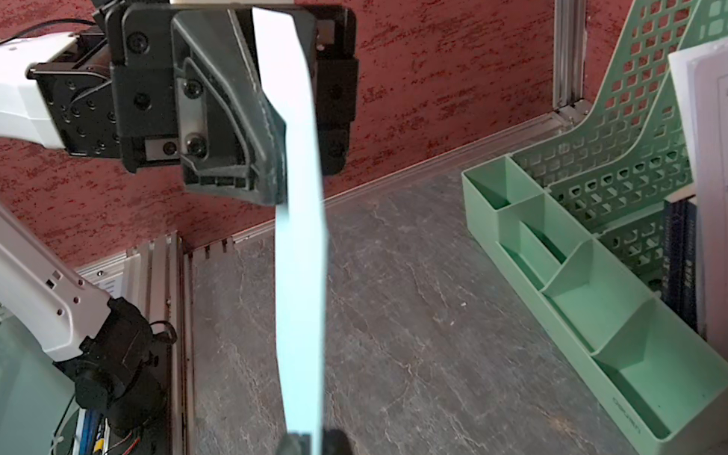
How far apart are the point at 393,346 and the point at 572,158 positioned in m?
0.334

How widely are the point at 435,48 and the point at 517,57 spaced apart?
0.515ft

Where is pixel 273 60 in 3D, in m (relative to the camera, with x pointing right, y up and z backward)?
(-0.027, 0.046, -0.143)

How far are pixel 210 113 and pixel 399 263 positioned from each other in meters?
0.533

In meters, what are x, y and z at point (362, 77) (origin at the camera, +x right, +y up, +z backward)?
(-0.006, 0.226, -0.788)

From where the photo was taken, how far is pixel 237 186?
0.532 feet

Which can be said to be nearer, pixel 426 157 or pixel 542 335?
pixel 542 335

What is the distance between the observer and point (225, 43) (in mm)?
159

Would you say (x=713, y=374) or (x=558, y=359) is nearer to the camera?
(x=713, y=374)

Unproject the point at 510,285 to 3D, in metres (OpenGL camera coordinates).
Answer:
(0.171, -0.060, -0.638)

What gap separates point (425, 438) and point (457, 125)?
20.91 inches

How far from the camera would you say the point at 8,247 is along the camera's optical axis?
43.6 cm

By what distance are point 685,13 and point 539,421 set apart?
0.472 m

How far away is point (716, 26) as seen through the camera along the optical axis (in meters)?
0.548

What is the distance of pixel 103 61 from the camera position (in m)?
0.273

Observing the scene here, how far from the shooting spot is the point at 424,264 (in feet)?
2.240

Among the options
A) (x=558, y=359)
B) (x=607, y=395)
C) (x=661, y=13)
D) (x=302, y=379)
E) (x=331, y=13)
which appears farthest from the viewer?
(x=661, y=13)

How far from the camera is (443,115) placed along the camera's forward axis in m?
0.878

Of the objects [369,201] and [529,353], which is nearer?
[529,353]

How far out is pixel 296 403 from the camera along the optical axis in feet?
0.324

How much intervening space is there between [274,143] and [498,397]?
0.470 m

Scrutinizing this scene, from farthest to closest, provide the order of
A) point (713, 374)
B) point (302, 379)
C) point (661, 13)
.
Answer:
point (661, 13)
point (713, 374)
point (302, 379)

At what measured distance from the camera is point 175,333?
0.663m
